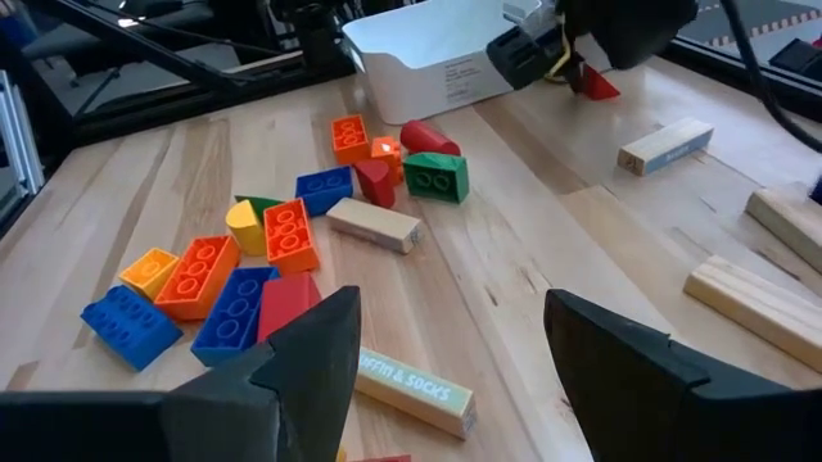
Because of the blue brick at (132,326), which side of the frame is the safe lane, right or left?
Right
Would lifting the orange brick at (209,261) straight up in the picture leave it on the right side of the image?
No
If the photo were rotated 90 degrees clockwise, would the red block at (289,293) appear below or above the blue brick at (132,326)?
Below
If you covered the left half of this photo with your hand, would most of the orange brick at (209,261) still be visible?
No
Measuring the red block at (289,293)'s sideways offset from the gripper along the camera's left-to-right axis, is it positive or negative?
Negative
